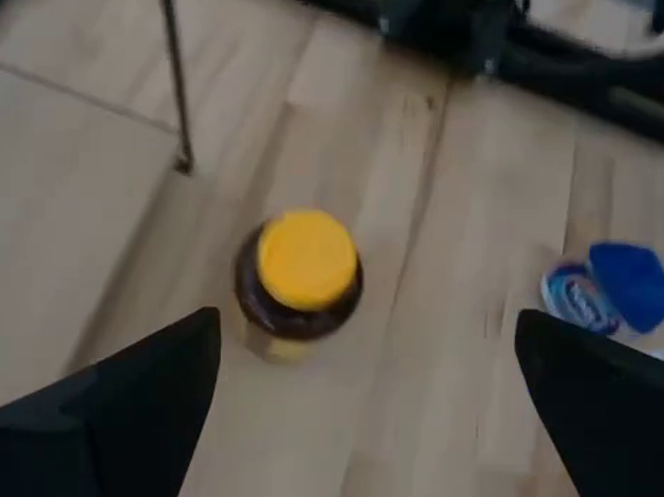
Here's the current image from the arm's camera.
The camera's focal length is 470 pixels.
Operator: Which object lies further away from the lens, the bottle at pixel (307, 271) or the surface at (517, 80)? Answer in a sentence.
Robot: Out of the bottle at pixel (307, 271) and the surface at (517, 80), the one further from the camera is the surface at (517, 80).
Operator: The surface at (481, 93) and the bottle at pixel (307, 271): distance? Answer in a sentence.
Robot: The surface at (481, 93) and the bottle at pixel (307, 271) are 0.338m apart.
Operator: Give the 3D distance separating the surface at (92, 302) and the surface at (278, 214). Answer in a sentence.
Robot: The vector from the surface at (92, 302) to the surface at (278, 214) has a length of 0.151m.
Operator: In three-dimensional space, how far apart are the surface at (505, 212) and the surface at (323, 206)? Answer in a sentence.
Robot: Going straight from the surface at (505, 212) to the surface at (323, 206) covers 0.168m.
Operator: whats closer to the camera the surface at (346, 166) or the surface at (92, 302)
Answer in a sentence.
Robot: Between the surface at (346, 166) and the surface at (92, 302), the one more in the foreground is the surface at (92, 302).
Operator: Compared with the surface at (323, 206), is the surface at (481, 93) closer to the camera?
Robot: No.
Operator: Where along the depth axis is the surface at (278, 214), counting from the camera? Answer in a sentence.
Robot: The range from the camera to the surface at (278, 214) is 0.375m.
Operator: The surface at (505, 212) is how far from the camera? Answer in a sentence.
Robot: From the viewpoint of this photo, the surface at (505, 212) is 0.419m away.
